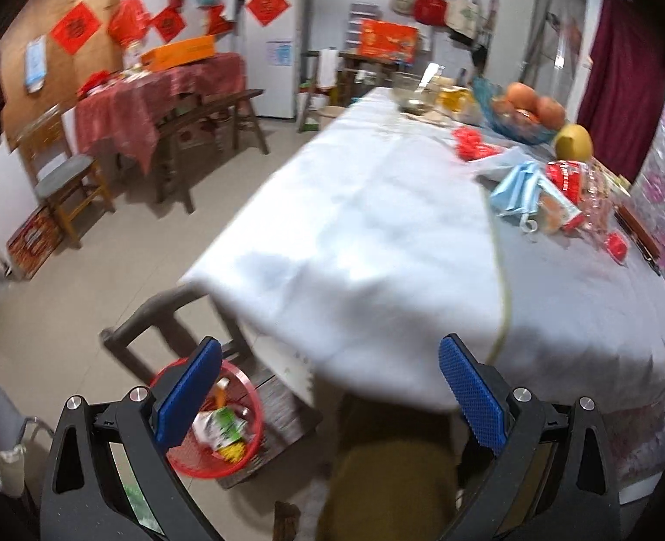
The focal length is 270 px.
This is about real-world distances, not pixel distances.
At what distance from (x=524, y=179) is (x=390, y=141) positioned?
188 millimetres

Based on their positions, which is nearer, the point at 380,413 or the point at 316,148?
the point at 380,413

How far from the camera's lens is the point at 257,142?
188.4 centimetres

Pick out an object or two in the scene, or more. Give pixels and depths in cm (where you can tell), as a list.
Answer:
- red basket [253,421]
- dark wooden bench [287,418]: 49.8 cm

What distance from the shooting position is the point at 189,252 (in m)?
1.109

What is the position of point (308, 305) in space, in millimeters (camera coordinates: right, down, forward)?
(-15, 21, 163)

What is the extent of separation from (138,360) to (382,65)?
2.241m

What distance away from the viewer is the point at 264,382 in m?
0.547

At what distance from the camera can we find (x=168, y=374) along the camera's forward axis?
76 millimetres

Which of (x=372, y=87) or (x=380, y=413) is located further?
(x=372, y=87)

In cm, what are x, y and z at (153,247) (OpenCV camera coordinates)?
(-88.6, -10.7, 110.8)

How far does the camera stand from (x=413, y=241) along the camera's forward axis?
0.649 ft

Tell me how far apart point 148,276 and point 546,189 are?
1341mm

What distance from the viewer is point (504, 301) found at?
0.166 metres

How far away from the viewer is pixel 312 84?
71.59 inches

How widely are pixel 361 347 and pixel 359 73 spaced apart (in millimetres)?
2137

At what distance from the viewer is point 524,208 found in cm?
22.1

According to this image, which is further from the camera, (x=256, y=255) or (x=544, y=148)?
(x=544, y=148)
